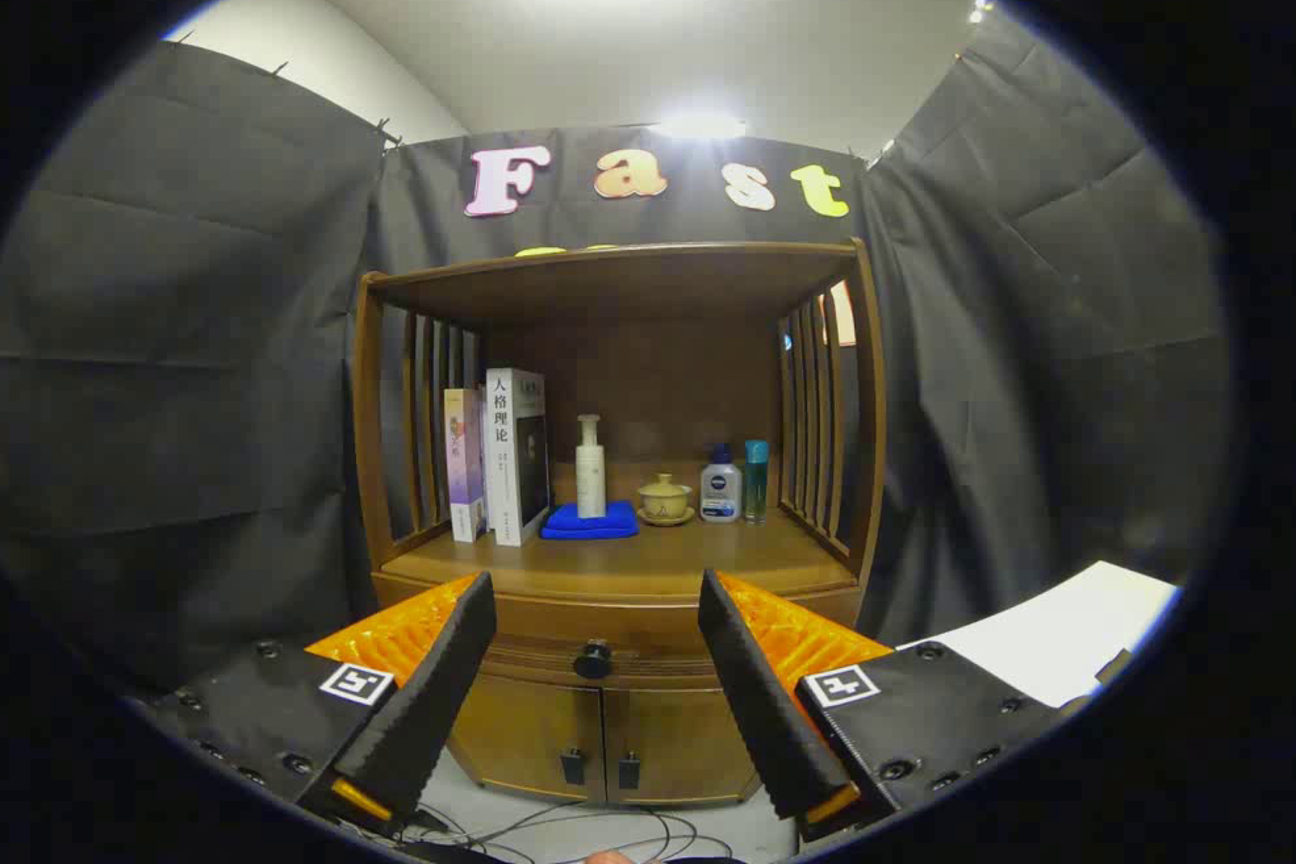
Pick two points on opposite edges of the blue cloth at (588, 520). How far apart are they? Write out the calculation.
Physical size ~ 13.0 cm
Edges: (544, 524), (635, 517)
Size in the image = sqrt((635 - 544)**2 + (524 - 517)**2) = 91 px
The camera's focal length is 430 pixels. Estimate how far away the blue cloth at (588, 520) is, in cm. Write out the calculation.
Distance from the camera = focal length * physical size / size in the image = 430 * 13.0 / 91 = 61.4 cm
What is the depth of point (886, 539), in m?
1.032
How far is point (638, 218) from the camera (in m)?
1.239
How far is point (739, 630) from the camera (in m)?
0.100
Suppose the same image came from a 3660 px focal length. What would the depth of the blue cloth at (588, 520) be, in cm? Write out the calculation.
Distance from the camera = focal length * physical size / size in the image = 3660 * 13.0 / 91 = 522.9 cm
